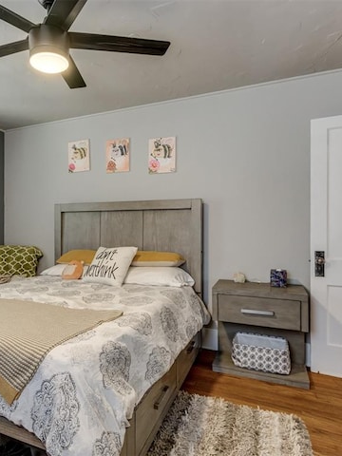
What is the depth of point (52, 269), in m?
2.981
